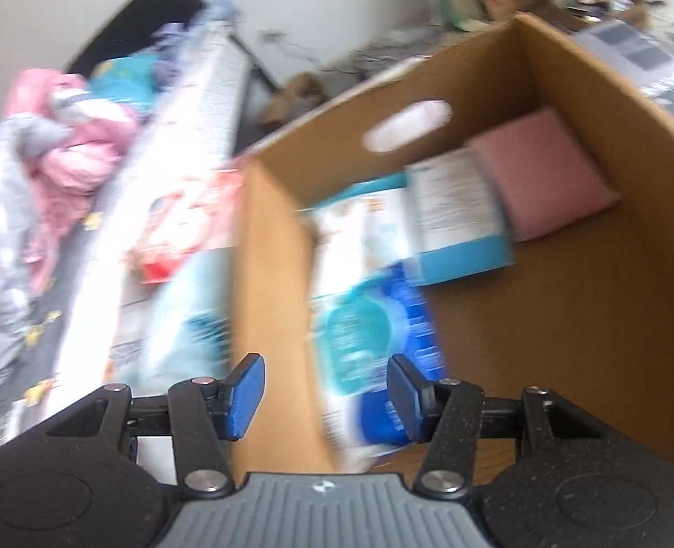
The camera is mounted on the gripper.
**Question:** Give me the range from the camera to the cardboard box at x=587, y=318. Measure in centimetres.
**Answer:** Approximately 23.2 centimetres.

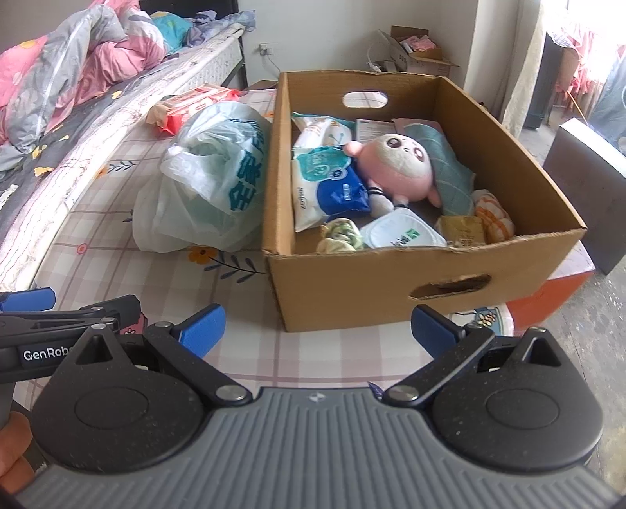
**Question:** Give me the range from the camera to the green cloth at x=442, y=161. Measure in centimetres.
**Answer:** Approximately 33.3 centimetres.

